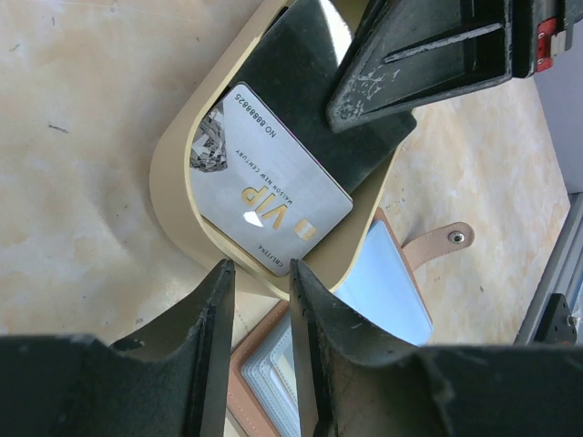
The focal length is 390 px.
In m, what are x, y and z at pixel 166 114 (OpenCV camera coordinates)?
(-0.058, -0.048, 0.178)

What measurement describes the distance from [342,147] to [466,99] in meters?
0.249

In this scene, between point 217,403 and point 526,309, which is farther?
point 526,309

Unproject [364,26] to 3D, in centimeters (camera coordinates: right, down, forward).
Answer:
(3.2, -8.5, 17.6)

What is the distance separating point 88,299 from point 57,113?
75 mm

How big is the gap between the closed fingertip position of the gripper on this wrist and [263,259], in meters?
0.043

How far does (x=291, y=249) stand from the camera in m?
0.197

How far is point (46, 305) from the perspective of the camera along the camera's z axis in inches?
5.53

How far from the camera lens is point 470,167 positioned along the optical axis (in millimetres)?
376

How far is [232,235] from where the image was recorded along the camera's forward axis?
18.2 centimetres

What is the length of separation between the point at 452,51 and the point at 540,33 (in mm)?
32

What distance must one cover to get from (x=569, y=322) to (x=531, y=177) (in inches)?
7.04

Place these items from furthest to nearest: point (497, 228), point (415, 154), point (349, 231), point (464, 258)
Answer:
point (497, 228), point (464, 258), point (415, 154), point (349, 231)

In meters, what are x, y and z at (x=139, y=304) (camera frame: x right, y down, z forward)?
(-0.065, 0.037, 0.164)

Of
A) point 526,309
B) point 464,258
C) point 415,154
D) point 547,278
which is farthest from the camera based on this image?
point 547,278

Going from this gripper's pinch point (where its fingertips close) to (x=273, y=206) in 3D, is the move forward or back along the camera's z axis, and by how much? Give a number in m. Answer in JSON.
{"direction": "forward", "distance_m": 0.038}

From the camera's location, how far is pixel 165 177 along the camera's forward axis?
0.474 ft

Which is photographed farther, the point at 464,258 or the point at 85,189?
the point at 464,258

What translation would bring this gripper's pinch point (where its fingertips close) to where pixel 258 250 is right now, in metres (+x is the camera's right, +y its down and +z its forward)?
(-0.005, -0.004, 0.041)

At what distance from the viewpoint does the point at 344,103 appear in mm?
177

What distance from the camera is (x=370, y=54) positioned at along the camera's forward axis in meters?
0.170

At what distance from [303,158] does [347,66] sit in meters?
0.046

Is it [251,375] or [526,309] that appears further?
[526,309]

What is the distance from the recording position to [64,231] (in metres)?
0.146

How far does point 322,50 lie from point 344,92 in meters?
0.021

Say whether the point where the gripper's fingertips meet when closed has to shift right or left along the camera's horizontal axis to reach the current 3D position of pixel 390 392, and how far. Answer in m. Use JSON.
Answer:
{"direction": "right", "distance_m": 0.022}

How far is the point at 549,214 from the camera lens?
506mm
